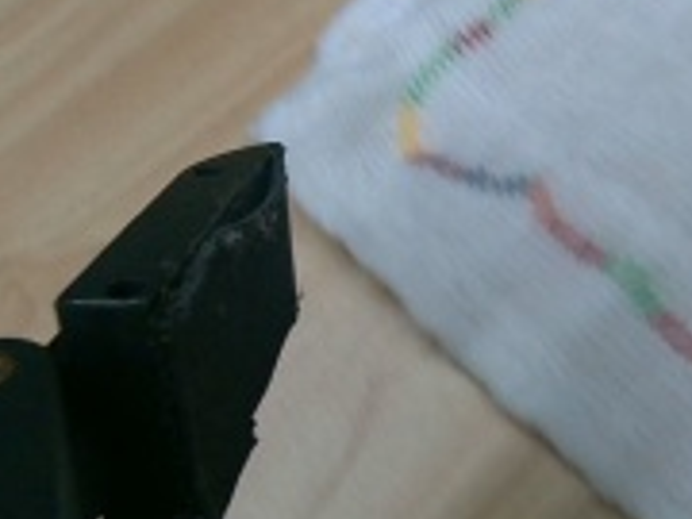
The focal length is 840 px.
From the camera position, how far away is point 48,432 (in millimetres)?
69

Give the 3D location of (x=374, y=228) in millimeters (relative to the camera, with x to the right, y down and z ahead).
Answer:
(6, -6, 167)

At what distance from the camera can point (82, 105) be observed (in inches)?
7.94

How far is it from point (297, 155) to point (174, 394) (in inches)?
4.21

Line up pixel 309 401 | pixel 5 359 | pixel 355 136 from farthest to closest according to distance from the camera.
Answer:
pixel 355 136 → pixel 309 401 → pixel 5 359

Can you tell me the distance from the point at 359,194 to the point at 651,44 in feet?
0.23

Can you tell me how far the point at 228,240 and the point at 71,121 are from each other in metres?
0.12

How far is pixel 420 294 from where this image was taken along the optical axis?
0.16m

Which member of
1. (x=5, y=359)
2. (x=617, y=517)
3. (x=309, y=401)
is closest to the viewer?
(x=5, y=359)

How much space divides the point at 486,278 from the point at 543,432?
0.03 metres

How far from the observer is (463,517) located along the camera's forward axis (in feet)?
0.46

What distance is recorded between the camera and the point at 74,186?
0.630 ft

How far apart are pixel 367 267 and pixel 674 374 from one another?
61mm

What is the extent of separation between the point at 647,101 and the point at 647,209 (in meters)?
0.03

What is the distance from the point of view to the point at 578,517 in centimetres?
13.4

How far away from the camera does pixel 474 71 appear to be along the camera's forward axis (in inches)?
6.91

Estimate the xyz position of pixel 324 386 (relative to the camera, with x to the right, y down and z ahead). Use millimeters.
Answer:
(-3, 23, 157)

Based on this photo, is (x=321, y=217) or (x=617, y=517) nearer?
(x=617, y=517)

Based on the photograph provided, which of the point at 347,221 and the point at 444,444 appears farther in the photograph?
the point at 347,221

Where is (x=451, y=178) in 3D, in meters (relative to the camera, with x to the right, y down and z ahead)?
(0.022, -0.016, 0.167)

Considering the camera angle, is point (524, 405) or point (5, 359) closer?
point (5, 359)

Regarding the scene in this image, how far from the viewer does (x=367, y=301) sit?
161 millimetres

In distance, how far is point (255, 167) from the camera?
0.10m
